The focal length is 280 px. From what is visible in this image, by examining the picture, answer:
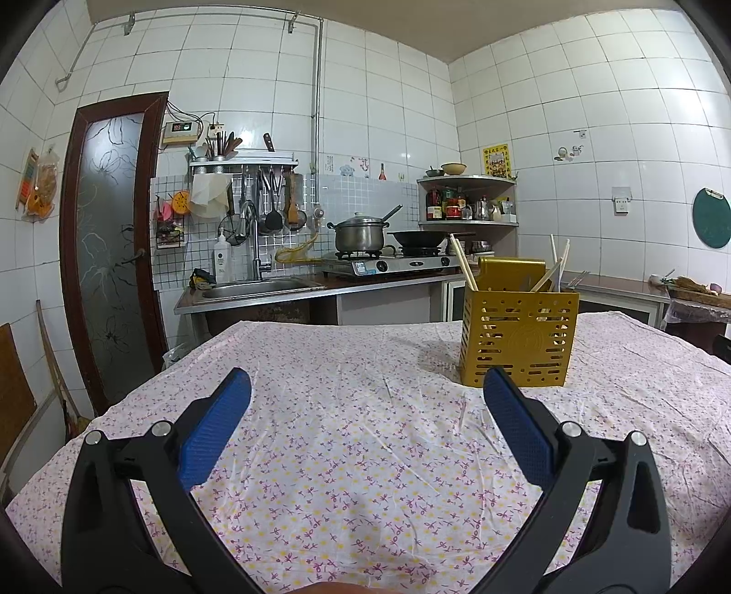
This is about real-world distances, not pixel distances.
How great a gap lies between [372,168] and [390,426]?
69.90 inches

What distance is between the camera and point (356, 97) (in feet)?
5.31

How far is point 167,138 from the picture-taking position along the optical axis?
1.04m

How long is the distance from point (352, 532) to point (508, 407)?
0.14m

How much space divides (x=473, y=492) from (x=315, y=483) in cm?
12.6

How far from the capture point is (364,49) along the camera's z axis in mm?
1578

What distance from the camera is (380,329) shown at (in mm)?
581

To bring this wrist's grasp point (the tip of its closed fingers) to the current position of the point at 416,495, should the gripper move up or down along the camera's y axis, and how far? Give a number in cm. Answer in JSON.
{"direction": "down", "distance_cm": 12.1}

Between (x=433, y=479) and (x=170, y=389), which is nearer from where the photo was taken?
(x=433, y=479)

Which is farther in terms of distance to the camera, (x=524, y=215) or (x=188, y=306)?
(x=524, y=215)

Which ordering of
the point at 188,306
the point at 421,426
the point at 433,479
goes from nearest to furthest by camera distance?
the point at 433,479 → the point at 421,426 → the point at 188,306

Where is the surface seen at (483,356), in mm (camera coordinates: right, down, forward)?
(147, 81, 325)

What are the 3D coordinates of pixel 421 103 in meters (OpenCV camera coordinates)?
(0.453, -1.535, 1.909)

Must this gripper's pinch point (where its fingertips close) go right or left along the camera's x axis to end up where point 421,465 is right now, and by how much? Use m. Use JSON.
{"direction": "right", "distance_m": 0.048}

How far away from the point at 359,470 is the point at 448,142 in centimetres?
248.2

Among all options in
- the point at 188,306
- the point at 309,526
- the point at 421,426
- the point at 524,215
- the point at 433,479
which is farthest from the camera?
the point at 524,215

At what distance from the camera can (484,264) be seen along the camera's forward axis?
377 mm

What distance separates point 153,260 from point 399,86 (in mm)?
2087

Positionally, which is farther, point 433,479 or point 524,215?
point 524,215

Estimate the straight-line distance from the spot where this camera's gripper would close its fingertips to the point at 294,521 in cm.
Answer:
13.7

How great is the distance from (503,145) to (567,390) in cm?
213.3

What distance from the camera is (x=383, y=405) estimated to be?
0.30 meters

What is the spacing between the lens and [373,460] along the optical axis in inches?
8.50

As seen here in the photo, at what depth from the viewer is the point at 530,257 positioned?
1.79m

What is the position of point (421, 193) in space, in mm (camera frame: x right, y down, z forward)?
(422, -731, 1999)

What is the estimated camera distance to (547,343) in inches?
11.92

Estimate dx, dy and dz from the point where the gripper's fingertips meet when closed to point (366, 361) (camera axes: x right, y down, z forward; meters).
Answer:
(0.002, 0.071, 0.291)
